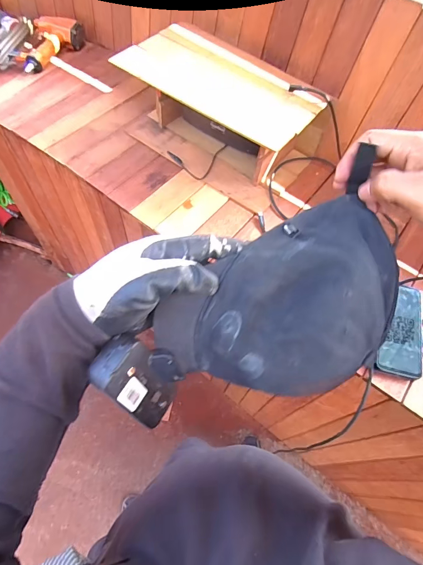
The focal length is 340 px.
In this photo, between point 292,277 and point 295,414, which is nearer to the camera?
point 292,277

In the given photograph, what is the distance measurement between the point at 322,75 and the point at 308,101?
0.369ft

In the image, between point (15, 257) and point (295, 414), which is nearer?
point (295, 414)

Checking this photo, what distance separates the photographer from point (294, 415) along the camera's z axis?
0.97m

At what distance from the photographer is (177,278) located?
255 mm

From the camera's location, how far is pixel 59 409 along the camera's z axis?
0.28m

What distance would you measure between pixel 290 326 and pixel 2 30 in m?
1.22

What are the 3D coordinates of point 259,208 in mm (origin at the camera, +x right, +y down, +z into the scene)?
(103, -158, 732)

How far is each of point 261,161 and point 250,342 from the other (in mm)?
540

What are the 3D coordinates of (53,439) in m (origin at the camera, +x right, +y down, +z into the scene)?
(-0.133, 0.132, 0.288)

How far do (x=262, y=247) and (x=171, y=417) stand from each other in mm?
1173

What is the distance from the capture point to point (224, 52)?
73.3 centimetres

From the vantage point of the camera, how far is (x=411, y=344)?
587 mm

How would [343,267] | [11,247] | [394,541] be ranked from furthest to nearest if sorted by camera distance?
[11,247] > [394,541] > [343,267]

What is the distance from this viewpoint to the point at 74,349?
0.27 meters

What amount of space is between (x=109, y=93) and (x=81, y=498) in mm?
1263

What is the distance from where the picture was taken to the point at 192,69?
2.312ft

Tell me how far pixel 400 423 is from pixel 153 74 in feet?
2.75

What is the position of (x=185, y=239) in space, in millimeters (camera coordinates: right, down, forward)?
(-21, -34, 275)

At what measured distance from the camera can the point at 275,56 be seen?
0.77 metres

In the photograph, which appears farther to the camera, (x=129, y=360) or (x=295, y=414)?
(x=295, y=414)

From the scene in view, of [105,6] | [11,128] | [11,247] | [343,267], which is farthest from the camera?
[11,247]

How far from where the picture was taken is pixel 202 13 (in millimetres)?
823
